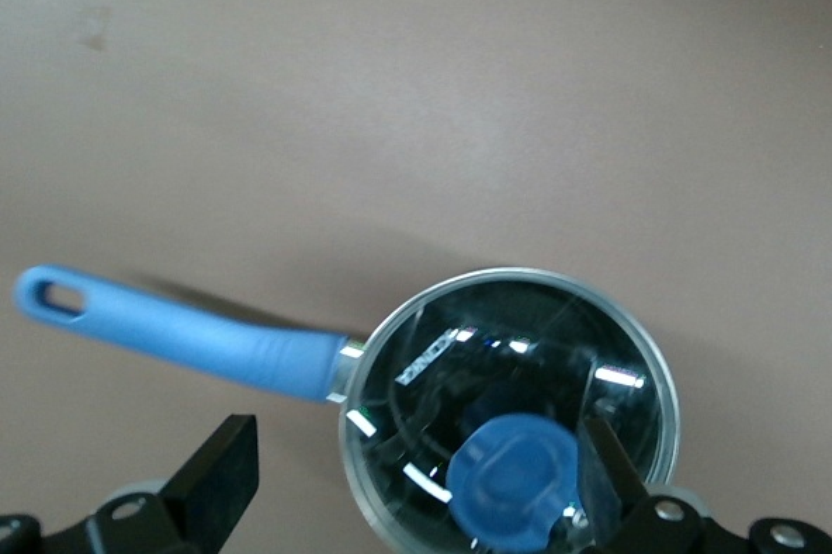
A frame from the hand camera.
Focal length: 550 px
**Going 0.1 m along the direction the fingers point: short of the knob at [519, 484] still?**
no

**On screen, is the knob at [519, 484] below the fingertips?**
yes

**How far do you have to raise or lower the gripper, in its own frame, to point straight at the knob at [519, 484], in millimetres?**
down 56 mm

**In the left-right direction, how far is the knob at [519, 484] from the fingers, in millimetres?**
right 38 mm

